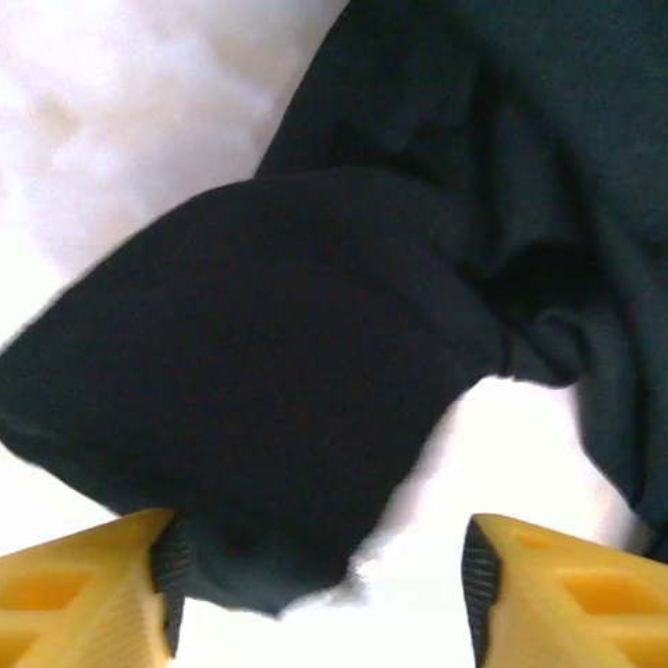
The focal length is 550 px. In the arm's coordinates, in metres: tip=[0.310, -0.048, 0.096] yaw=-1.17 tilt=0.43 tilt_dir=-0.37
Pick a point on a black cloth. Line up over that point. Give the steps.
Black cloth: at (522, 188)
Going straight down, the gripper lands at: (242, 408)
Error right in the picture ≈ 0.081 m
Error up in the picture ≈ 0.069 m
Picture right, in the arm's axes = (cos(yaw), sin(yaw)) = (cos(-1.17), sin(-1.17)) = (0.390, -0.921)
Picture up, in the arm's axes = (-sin(yaw), cos(yaw)) = (0.921, 0.390)
Move = error right * picture right + error up * picture up = 0.081 * (0.390, -0.921) + 0.069 * (0.921, 0.390) = (0.095, -0.048) m
Target = tip + move = (0.310, -0.048) + (0.095, -0.048) = (0.405, -0.096) m
Distance to move = sqrt(0.095^2 + (-0.048)^2) = 0.106 m
Lined up already (within 0.02 m)? 0.106 >= 0.02, so no
